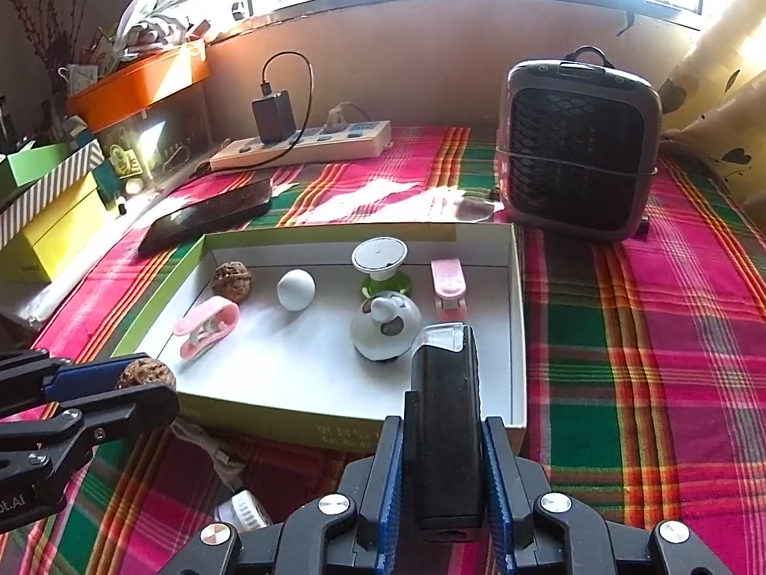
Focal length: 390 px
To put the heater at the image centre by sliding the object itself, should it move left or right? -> Left.
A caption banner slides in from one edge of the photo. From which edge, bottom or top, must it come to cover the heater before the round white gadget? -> Top.
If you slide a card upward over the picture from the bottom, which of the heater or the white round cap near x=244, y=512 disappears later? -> The heater.
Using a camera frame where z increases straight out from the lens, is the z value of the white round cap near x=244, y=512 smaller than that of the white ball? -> Yes.
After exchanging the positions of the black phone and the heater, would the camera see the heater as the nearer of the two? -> No.
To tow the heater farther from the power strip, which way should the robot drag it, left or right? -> Right.
